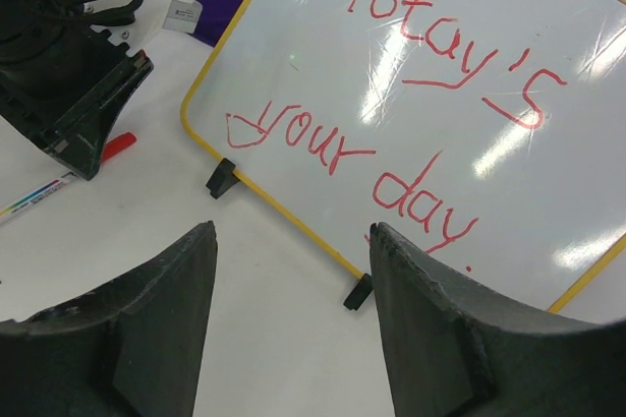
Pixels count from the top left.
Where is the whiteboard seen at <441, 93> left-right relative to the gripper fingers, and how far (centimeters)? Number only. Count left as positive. -11
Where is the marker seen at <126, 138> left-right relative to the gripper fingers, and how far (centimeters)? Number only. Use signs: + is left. +16
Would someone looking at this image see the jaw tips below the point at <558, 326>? no
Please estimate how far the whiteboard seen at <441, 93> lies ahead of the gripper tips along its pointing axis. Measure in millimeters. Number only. 182
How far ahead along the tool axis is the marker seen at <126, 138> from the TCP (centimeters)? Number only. 21
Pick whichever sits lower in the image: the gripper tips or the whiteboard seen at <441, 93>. the gripper tips
